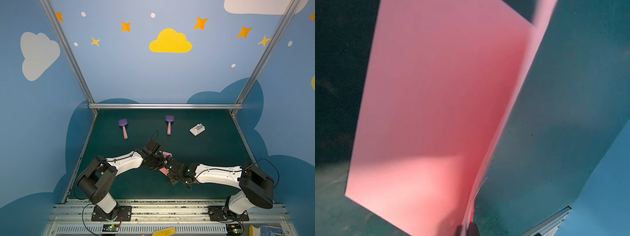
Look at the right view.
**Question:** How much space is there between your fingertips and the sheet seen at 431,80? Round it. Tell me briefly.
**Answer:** The distance from the fingertips to the sheet seen at 431,80 is 7 cm.

